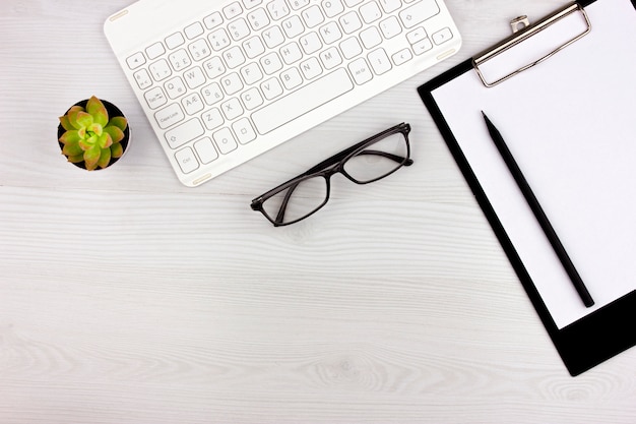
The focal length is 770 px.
Let's figure out how wide the succulent plant is.
It measures about 51 millimetres.
Need the eyeglass frame's length.
My estimate is 138 millimetres.
Which is bigger, the black eyeglasses or the keyboard key at pixel <302, 101>?
The bigger one is the black eyeglasses.
How broad is the black pencil?
Roughly 8 millimetres.
how long the black pencil in real life
I'd put the black pencil at 174 millimetres.
